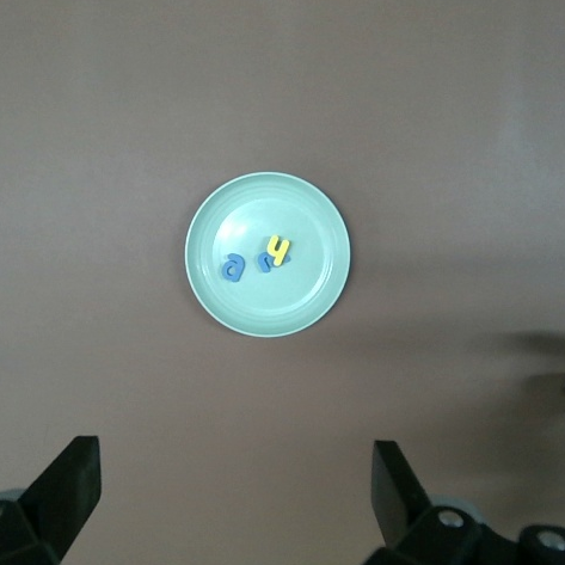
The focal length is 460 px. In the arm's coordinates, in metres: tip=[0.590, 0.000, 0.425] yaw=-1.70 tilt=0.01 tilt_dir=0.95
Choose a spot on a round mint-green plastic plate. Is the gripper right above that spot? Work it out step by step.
Round mint-green plastic plate: pixel (280, 301)
Going straight down, the gripper lands at: (262, 310)
Gap right in the image ≈ 0.023 m
Gap up in the image ≈ 0.011 m
Image right, in the arm's axes = (cos(yaw), sin(yaw)) = (cos(-1.70), sin(-1.70)) = (-0.129, -0.992)
Image up, in the arm's axes = (-sin(yaw), cos(yaw)) = (0.992, -0.129)
Move = gap right · image right + gap up · image up = 0.023 · (-0.129, -0.992) + 0.011 · (0.992, -0.129) = (0.008, -0.024) m
Target = tip + move = (0.590, 0.000) + (0.008, -0.024) = (0.598, -0.024) m
Distance to move = √(0.008² + (-0.024)²) = 0.025 m
Lined up (within 0.02 m)? 0.025 ≥ 0.02, so no
